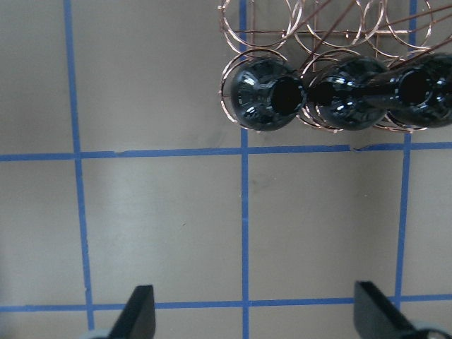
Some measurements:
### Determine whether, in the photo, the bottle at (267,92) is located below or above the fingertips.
The bottle at (267,92) appears above the fingertips in the photo.

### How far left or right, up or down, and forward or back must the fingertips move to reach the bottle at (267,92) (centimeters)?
I'd say 1.5cm to the right, 10.5cm up and 7.3cm forward.

